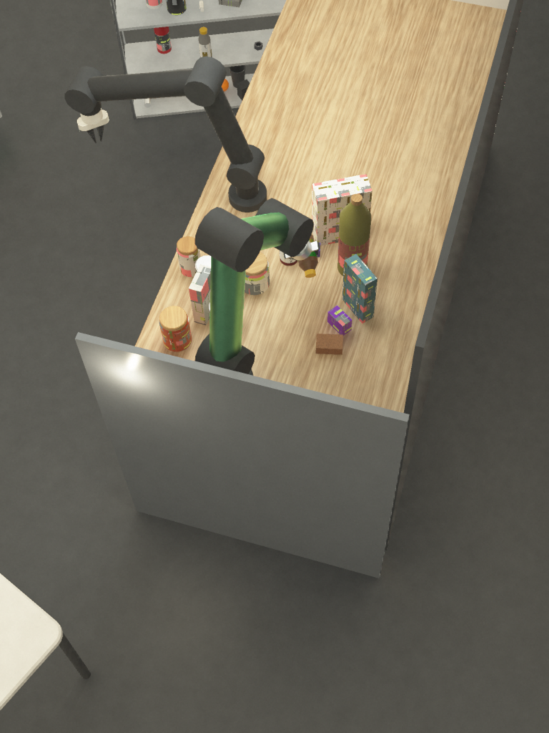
Prompt: Can you tell how far the box located at (201, 295) is from the camera? (Unit: m)
Response: 2.80m

Prompt: Which is at a greater distance from the camera, pixel (73, 166) or pixel (246, 439)?
Response: pixel (73, 166)

Prompt: Which is closer to where the photo was taken from, pixel (471, 308) or the bottle located at (354, 232)?
Response: the bottle located at (354, 232)

Prompt: Between pixel (198, 195) and the jar located at (175, 328), which is further from where the shot was taken?
Response: pixel (198, 195)

Prompt: Give the 3D distance separating the box located at (201, 295) and the jar located at (175, 328). (Unit: m)
Response: 0.12m

Prompt: How far does pixel (153, 394) lie from the point of view of this shot? (Unit: m)
Response: 2.60m

Prompt: I'd like the distance from the camera to pixel (154, 89). (Unit: m)
Response: 2.84m

Prompt: Report the depth value at pixel (231, 112). (Unit: m)
Response: 2.88m

